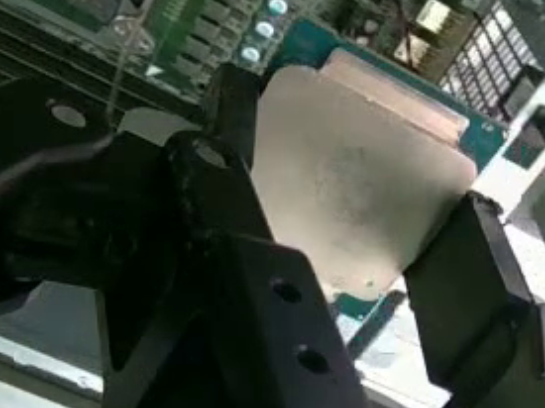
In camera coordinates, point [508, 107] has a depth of 228 millimeters.
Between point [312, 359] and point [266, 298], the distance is 8 millimeters.
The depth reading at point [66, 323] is 482 millimeters.
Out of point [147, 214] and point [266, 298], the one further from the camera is point [147, 214].
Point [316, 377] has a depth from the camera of 75 millimeters.
